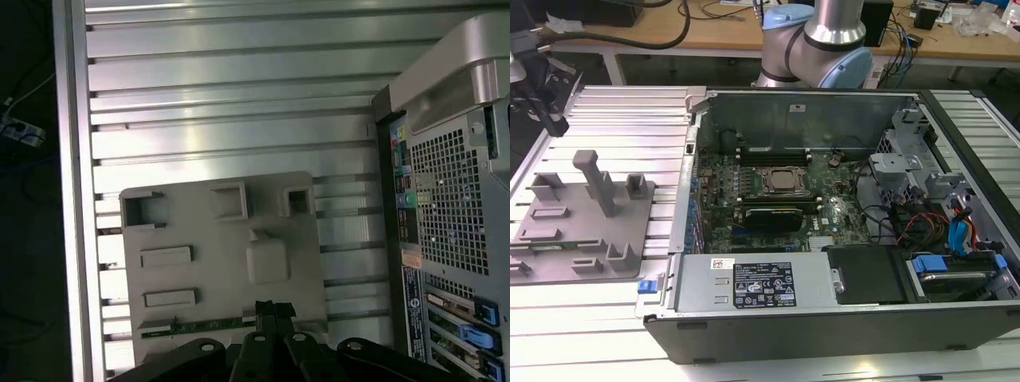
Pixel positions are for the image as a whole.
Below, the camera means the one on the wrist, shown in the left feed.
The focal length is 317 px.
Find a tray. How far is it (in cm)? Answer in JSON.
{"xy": [183, 232], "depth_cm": 35.2}
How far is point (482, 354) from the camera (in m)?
0.232
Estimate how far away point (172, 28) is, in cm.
36.8
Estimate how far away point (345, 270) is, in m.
0.364
